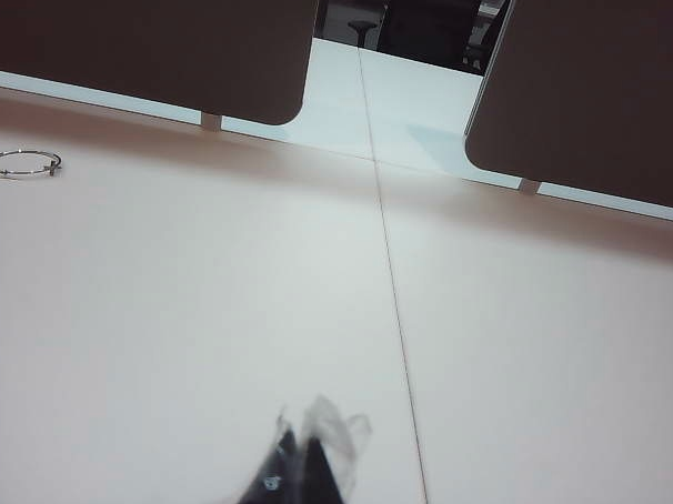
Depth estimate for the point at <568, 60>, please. 548 mm
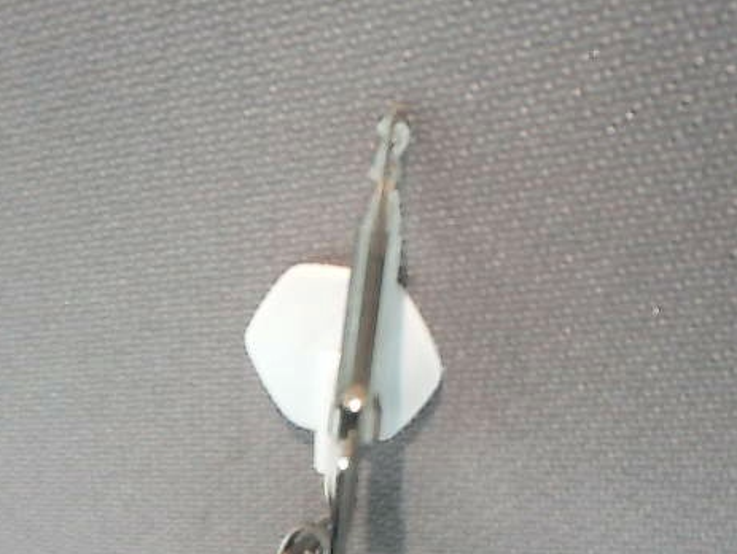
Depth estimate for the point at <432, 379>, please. 114 mm
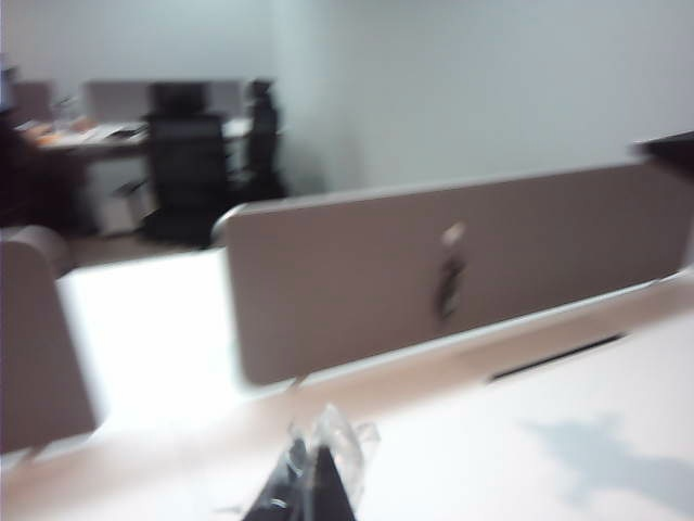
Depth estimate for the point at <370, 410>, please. 821 mm
